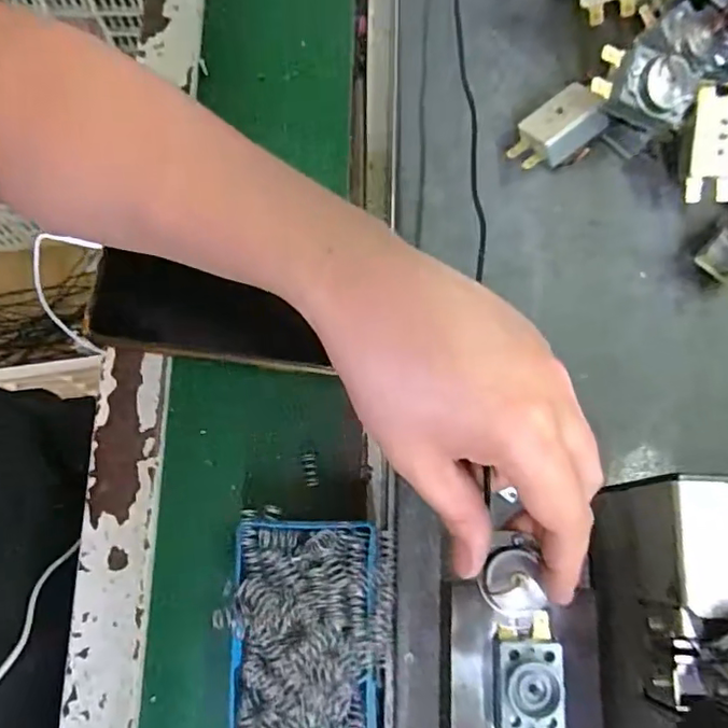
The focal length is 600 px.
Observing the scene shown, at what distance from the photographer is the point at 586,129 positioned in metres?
0.335

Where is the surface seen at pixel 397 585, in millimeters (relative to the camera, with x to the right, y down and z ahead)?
(16, 109, 287)

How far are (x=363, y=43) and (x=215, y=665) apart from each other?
402mm

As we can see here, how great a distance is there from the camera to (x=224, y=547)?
32.3cm

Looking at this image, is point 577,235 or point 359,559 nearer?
point 359,559

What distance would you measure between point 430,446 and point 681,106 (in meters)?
0.229

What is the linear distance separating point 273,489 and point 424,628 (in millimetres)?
110

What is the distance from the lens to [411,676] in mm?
277

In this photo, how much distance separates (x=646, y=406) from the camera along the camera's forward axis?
32.3 centimetres

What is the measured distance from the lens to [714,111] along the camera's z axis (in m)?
0.323

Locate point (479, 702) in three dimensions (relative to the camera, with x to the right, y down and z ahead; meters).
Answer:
(0.050, 0.147, 0.252)

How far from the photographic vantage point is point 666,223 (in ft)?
1.143

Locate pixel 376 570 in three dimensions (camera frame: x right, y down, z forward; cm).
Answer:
(0.6, 10.2, 29.0)

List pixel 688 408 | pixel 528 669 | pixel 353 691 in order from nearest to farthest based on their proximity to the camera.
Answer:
pixel 528 669, pixel 353 691, pixel 688 408

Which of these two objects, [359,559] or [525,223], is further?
[525,223]

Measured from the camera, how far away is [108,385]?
0.343 metres

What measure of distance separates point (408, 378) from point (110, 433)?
208 millimetres

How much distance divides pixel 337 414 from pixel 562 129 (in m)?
0.192

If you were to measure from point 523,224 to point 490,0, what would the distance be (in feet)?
0.494

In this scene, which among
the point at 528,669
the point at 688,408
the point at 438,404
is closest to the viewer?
the point at 438,404

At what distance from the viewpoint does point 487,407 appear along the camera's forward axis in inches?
7.78

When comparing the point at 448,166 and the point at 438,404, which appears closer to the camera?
the point at 438,404

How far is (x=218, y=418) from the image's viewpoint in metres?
0.342
